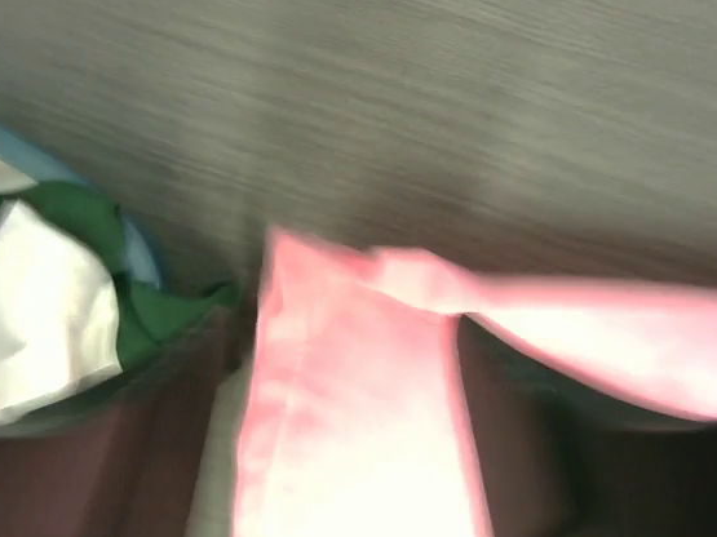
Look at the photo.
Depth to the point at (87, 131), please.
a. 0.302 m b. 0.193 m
a
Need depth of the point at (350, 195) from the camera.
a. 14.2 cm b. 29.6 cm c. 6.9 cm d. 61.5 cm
b
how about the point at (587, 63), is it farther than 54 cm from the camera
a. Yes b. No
b
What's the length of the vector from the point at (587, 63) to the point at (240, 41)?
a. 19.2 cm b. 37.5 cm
a
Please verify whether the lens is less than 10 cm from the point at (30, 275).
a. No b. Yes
a
